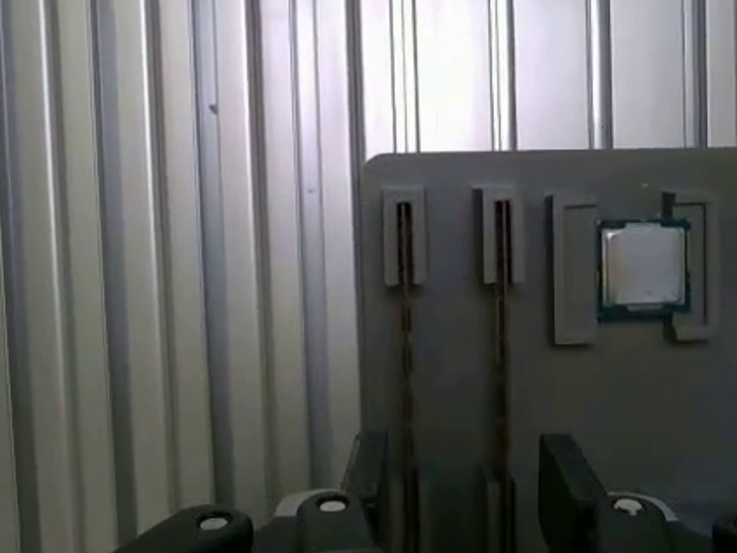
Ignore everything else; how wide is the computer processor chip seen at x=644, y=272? 3.4 cm
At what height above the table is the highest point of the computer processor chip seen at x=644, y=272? 2.0 cm
